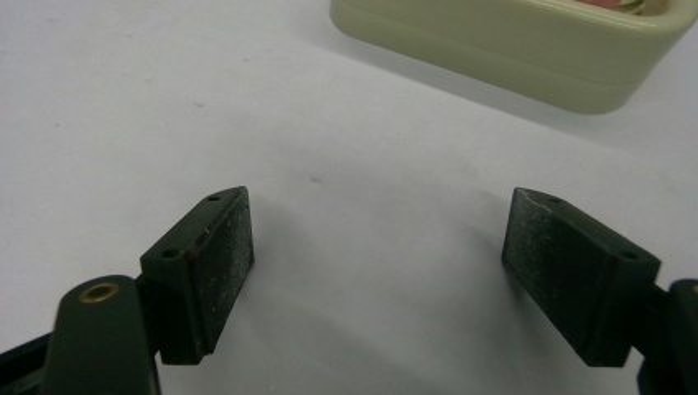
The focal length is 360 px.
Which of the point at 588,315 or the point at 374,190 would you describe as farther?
the point at 374,190

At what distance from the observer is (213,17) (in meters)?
0.16

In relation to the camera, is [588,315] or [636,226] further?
[636,226]

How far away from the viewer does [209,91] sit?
5.42 inches

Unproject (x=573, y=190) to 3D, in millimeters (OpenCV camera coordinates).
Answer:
(72, -2, 114)

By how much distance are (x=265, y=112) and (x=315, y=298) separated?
71 millimetres

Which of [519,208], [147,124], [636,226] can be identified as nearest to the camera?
[519,208]

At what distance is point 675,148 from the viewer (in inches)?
4.75

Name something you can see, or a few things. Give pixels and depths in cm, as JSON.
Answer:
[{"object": "cream tray", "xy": [509, 41], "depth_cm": 11.9}]

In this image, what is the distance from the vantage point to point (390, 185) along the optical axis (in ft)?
0.38

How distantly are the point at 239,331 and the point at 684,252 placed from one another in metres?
0.13

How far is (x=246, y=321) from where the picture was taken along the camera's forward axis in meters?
0.10

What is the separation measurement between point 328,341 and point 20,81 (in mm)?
160

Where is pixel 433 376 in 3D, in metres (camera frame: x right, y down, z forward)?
(0.022, 0.045, 0.090)

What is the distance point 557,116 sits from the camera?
12.8 centimetres

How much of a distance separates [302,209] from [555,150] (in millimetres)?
88

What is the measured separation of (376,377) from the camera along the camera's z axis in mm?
91

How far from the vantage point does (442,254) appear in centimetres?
10.5
